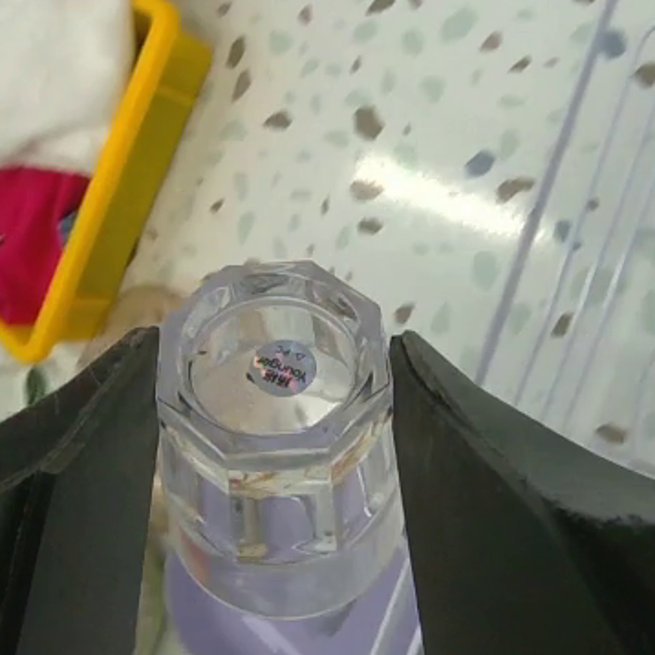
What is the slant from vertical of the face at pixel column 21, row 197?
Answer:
84°.
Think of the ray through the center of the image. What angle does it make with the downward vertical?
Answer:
31°.
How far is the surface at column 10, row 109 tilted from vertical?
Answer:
64°.
